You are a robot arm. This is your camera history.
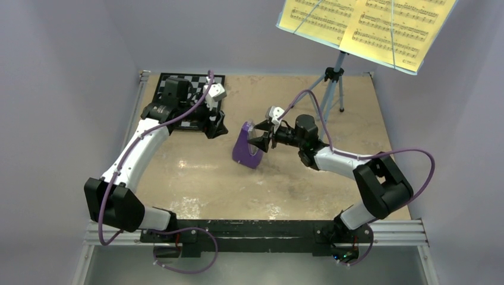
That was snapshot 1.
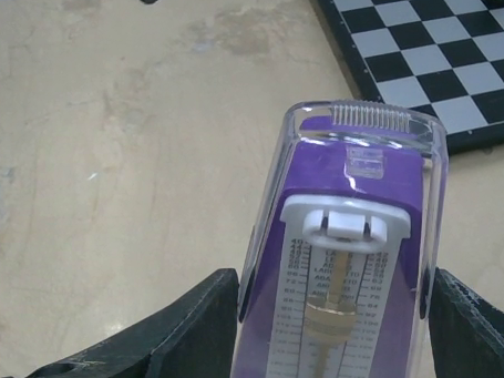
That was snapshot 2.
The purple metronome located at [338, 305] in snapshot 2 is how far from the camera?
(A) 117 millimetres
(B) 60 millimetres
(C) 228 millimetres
A
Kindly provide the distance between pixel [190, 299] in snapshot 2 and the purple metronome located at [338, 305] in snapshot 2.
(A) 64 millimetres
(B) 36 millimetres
B
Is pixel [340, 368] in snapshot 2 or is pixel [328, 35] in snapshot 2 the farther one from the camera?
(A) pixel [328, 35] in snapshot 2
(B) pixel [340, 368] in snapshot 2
A
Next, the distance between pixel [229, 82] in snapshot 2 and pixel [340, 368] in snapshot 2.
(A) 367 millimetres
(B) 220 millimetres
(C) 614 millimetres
A
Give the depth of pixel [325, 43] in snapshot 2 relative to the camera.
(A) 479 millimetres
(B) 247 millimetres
A
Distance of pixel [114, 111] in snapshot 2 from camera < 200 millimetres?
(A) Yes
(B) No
B
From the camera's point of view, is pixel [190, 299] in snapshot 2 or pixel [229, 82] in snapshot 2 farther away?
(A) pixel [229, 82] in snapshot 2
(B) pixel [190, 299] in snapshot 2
A
